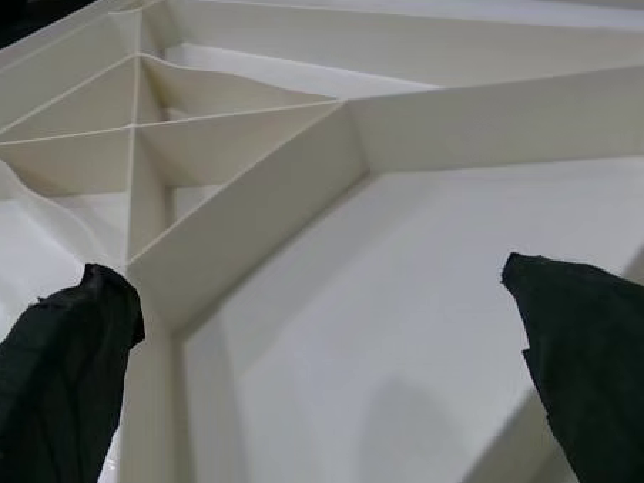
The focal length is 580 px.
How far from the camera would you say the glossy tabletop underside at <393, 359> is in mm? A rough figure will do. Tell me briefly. The depth is 173 mm.
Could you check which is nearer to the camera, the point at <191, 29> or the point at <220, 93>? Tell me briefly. the point at <220, 93>
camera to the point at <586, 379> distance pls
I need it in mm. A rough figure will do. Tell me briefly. Around 82 mm.
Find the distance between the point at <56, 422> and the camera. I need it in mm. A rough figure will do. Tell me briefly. About 69 mm.
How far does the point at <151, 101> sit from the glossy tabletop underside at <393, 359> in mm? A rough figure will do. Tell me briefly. Straight line: 213 mm.
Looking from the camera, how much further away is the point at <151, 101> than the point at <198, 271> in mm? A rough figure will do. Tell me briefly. Something like 112 mm.
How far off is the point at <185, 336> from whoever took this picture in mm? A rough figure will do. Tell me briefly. 203 mm or so.
